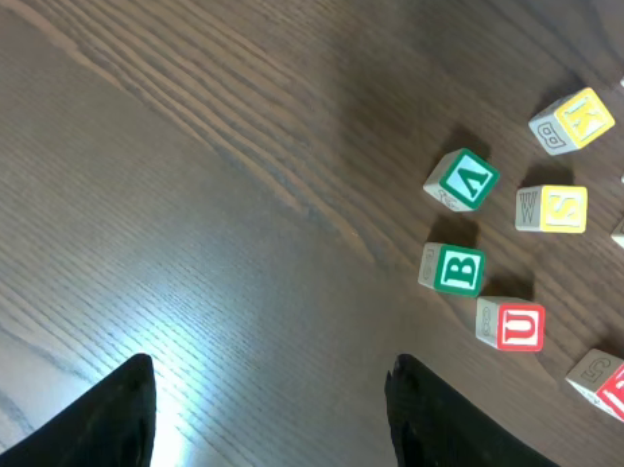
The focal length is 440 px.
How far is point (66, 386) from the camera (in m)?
0.31
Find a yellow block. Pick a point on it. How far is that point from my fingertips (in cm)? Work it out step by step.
Where the fingertips would meet: pixel (264, 380), depth ≈ 9.5 cm
Yellow block: pixel (584, 117), depth ≈ 28.1 cm
Forward = object depth - fingertip depth = 28.1 - 9.5 = 18.6 cm
Right of the fingertips ≈ 20.5 cm
Down from the fingertips ≈ -10.4 cm
Total distance = √(forward² + right² + down²) = √(18.6² + 20.5² + (-10.4)²) = 29.6 cm
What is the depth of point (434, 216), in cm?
31.2
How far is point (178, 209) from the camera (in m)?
0.31
